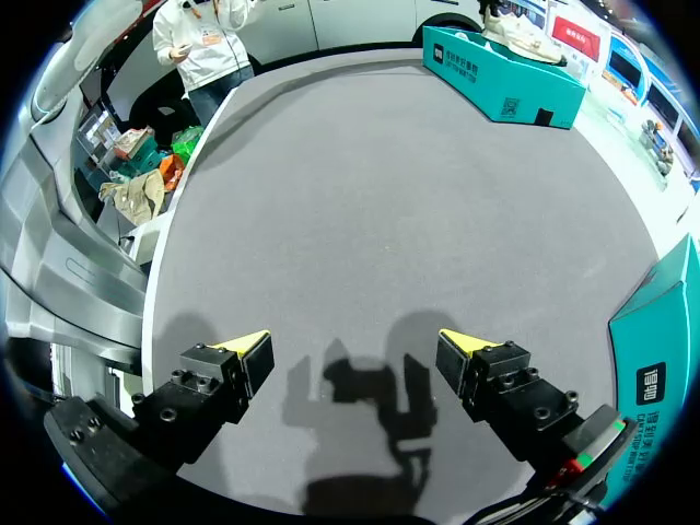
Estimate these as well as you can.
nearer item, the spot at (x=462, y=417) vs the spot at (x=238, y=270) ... the spot at (x=462, y=417)
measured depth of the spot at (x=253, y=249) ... 26 centimeters
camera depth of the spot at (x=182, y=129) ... 147 centimeters
